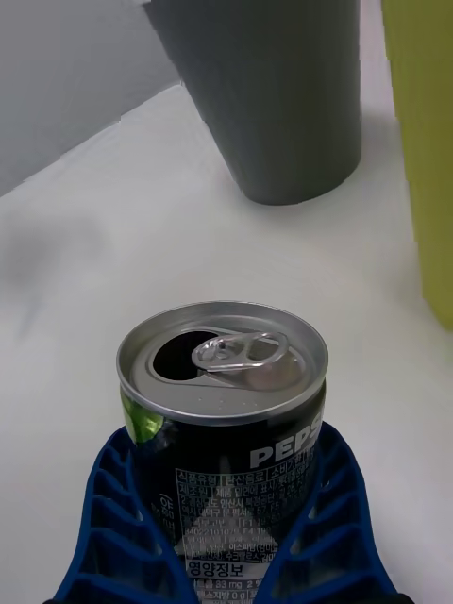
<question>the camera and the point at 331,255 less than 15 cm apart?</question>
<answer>No</answer>
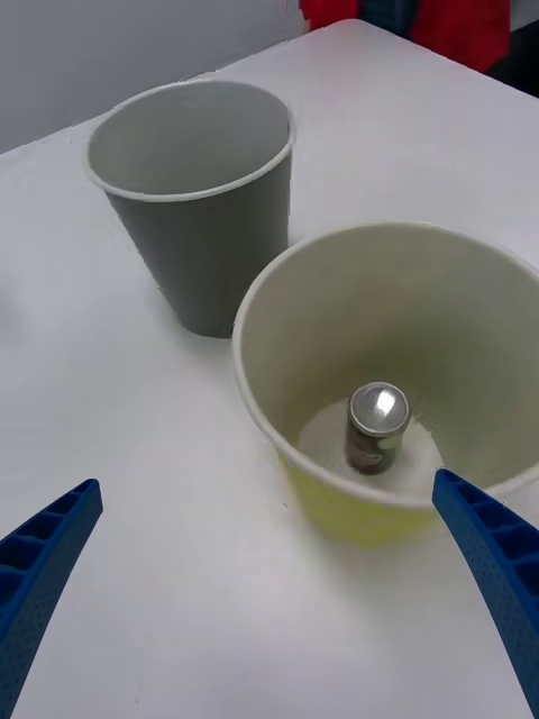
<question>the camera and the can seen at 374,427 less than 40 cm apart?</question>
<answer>Yes</answer>
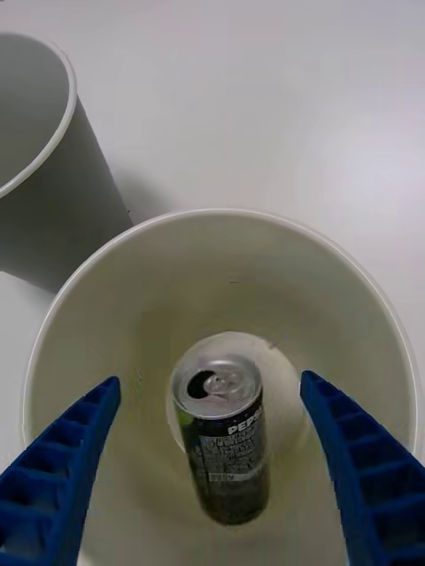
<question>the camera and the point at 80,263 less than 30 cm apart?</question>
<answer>No</answer>
